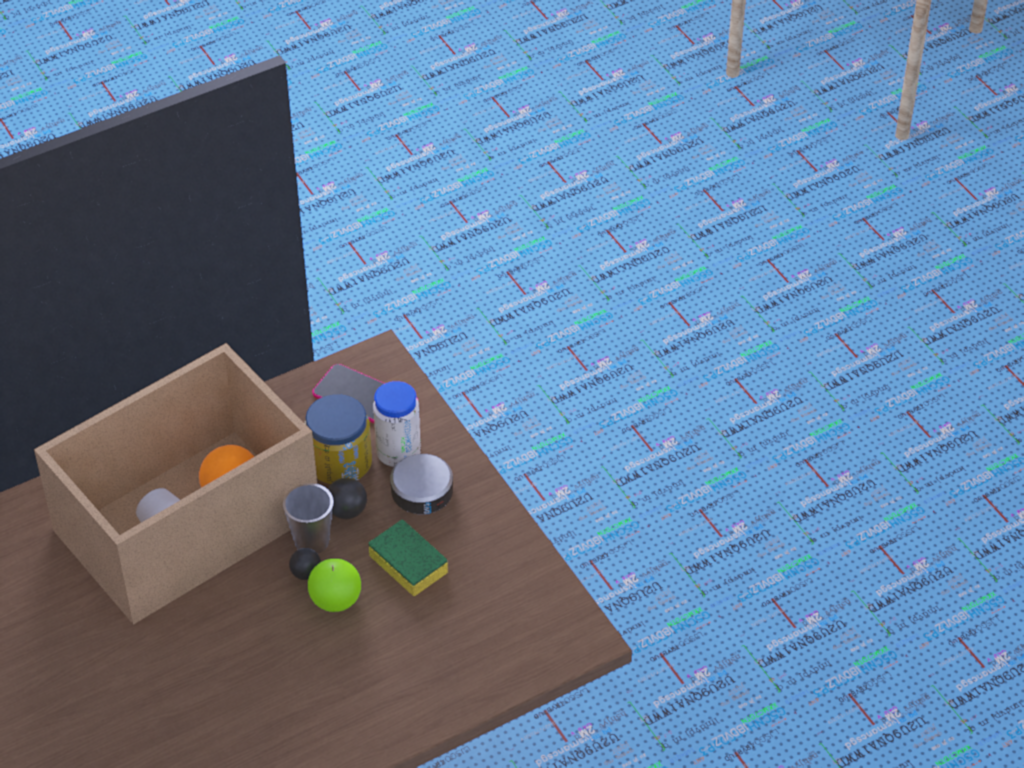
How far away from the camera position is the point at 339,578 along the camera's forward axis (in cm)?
310.9

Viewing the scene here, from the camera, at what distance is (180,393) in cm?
322.2

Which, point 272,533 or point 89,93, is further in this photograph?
point 89,93

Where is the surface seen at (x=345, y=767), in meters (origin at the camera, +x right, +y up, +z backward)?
(-0.208, -0.479, -2.991)

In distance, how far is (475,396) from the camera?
435.3cm

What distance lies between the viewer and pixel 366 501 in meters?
3.236

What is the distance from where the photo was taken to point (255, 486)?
3127mm

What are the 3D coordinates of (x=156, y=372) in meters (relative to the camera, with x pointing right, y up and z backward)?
(-0.561, 0.018, -3.780)

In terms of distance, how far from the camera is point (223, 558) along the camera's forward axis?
3.179 m

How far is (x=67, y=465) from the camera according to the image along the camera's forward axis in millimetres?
3160

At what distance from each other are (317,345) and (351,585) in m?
1.373

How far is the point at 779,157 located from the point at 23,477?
1744mm

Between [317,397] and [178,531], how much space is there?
0.390 metres

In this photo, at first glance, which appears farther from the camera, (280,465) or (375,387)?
(375,387)

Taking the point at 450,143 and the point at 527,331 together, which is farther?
the point at 450,143

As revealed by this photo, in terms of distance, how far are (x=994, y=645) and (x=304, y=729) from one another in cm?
143.1

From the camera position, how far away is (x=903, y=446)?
427.2 centimetres
